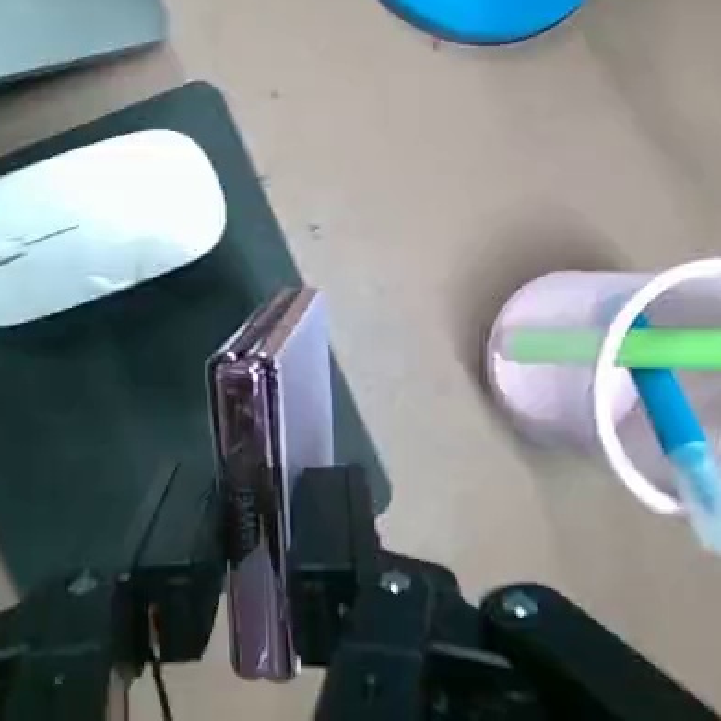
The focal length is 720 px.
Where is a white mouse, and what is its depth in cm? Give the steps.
Position in the image: (109, 214)
Edge pixels: (55, 157), (105, 294)
Span in the image = √((105 - 55)² + (294 - 157)²) = 146 px
True span ≈ 5.6 cm
Depth = focal length · true span / span in the image = 720 · 5.6 / 146 = 27.6 cm
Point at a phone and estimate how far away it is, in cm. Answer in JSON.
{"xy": [270, 371], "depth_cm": 12.9}
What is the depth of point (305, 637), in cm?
11.4
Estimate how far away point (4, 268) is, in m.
0.273
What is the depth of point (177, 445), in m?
0.305
